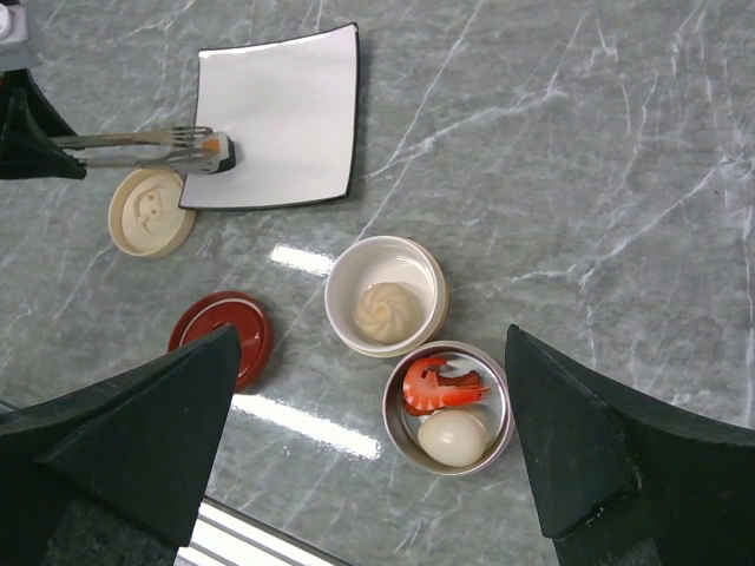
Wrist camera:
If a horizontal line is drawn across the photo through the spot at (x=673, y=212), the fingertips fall below it.
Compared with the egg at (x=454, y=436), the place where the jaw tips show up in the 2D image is higher.
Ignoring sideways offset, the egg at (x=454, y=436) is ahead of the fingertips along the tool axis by 2.8 inches.
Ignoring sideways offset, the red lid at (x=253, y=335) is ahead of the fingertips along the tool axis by 7.5 inches.
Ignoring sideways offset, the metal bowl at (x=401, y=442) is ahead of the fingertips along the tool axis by 3.0 inches.
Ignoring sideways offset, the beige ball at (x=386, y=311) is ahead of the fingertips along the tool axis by 6.8 inches.
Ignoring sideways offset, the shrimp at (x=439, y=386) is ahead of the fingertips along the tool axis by 4.4 inches.
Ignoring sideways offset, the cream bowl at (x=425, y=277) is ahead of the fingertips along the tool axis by 8.5 inches.
